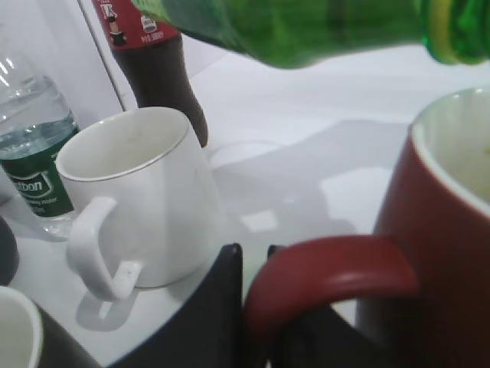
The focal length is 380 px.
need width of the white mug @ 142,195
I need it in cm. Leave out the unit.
8
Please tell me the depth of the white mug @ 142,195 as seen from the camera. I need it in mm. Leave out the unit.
198
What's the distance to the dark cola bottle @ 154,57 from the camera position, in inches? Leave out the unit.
11
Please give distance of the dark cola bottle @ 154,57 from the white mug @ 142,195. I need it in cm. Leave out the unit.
13
